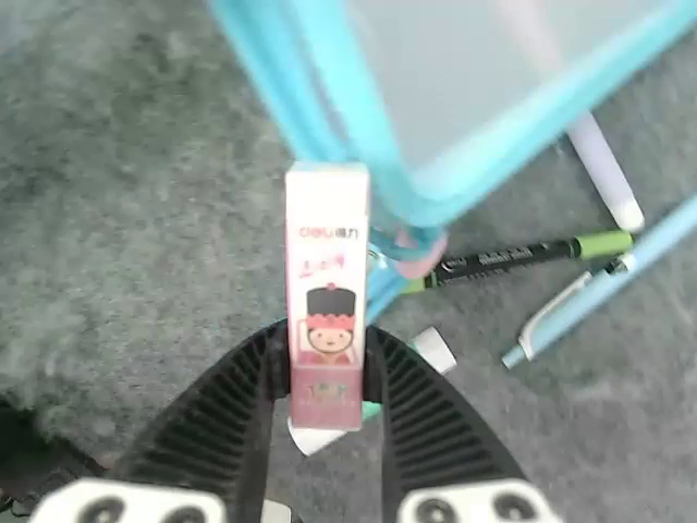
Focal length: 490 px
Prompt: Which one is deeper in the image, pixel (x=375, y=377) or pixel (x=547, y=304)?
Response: Pixel (x=547, y=304) is further.

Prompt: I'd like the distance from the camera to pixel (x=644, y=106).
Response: That's 22.5 cm.

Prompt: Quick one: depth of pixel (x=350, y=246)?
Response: Around 10.9 cm.

